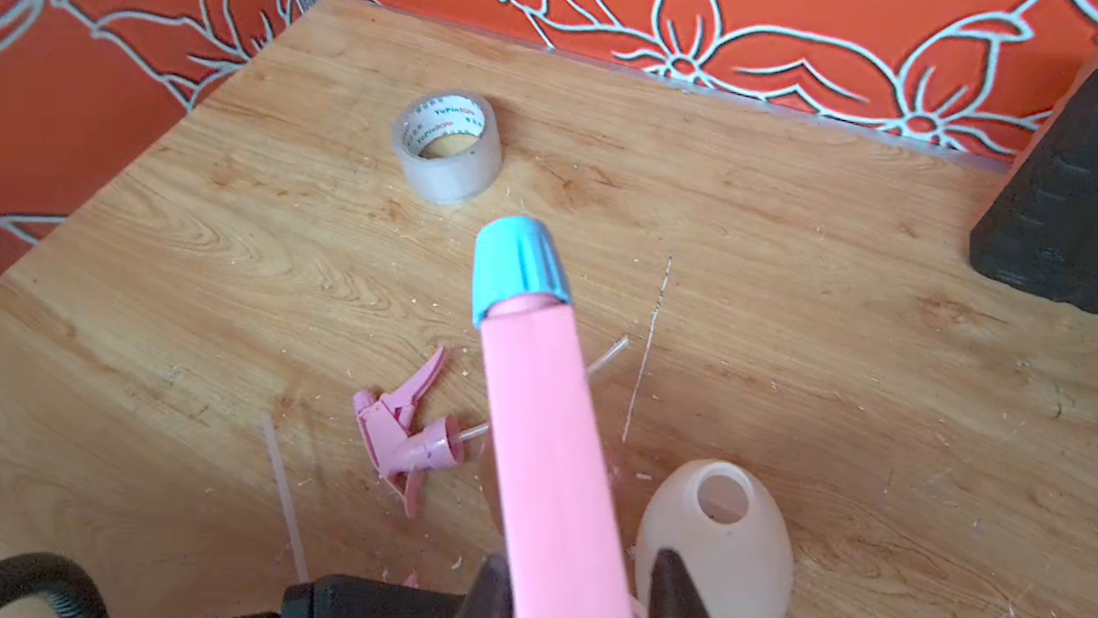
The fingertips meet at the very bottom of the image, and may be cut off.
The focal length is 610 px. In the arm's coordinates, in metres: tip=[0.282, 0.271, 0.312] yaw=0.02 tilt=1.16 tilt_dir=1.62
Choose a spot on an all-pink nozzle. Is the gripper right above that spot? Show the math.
All-pink nozzle: at (398, 435)
Where the gripper would land: (588, 586)
Error right in the picture ≈ -0.149 m
Error up in the picture ≈ 0.145 m
Picture right, in the arm's axes = (cos(yaw), sin(yaw)) = (cos(0.02), sin(0.02)) = (1.000, 0.020)
Picture up, in the arm's axes = (-sin(yaw), cos(yaw)) = (-0.020, 1.000)
Move = error right × picture right + error up × picture up = -0.149 × (1.000, 0.020) + 0.145 × (-0.020, 1.000) = (-0.152, 0.142) m
Goal = tip + move = (0.282, 0.271) + (-0.152, 0.142) = (0.130, 0.413) m
Distance to move = √((-0.152)² + 0.142²) = 0.208 m
Lined up (within 0.02 m)? 0.208 ≥ 0.02, so no
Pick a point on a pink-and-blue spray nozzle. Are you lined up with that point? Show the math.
Pink-and-blue spray nozzle: at (544, 425)
Where the gripper would land: (588, 586)
Error right in the picture ≈ -0.005 m
Error up in the picture ≈ 0.015 m
Picture right, in the arm's axes = (cos(yaw), sin(yaw)) = (cos(0.02), sin(0.02)) = (1.000, 0.020)
Picture up, in the arm's axes = (-sin(yaw), cos(yaw)) = (-0.020, 1.000)
Move = error right × picture right + error up × picture up = -0.005 × (1.000, 0.020) + 0.015 × (-0.020, 1.000) = (-0.005, 0.015) m
Goal = tip + move = (0.282, 0.271) + (-0.005, 0.015) = (0.277, 0.286) m
Distance to move = √((-0.005)² + 0.015²) = 0.016 m
Lined up (within 0.02 m)? 0.016 < 0.02, so yes
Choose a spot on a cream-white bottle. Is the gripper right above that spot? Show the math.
Cream-white bottle: at (718, 547)
Where the gripper would land: (588, 586)
Error right in the picture ≈ 0.041 m
Error up in the picture ≈ 0.047 m
Picture right, in the arm's axes = (cos(yaw), sin(yaw)) = (cos(0.02), sin(0.02)) = (1.000, 0.020)
Picture up, in the arm's axes = (-sin(yaw), cos(yaw)) = (-0.020, 1.000)
Move = error right × picture right + error up × picture up = 0.041 × (1.000, 0.020) + 0.047 × (-0.020, 1.000) = (0.040, 0.048) m
Goal = tip + move = (0.282, 0.271) + (0.040, 0.048) = (0.322, 0.319) m
Distance to move = √(0.040² + 0.048²) = 0.062 m
Lined up (within 0.02 m)? 0.062 ≥ 0.02, so no
